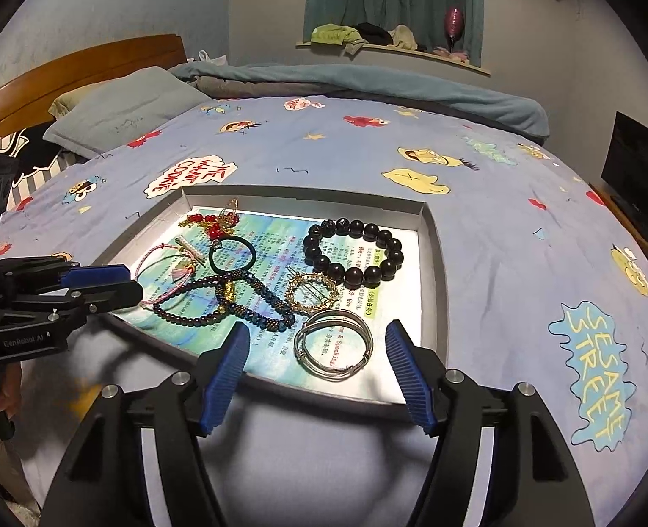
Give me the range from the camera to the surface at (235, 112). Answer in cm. 72 centimetres
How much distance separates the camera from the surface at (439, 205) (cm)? 30 centimetres
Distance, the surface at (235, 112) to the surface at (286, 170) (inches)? 22 inches
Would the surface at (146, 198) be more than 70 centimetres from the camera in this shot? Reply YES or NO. NO
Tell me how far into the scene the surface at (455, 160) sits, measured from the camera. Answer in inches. 17 inches
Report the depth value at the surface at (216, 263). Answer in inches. 9 inches
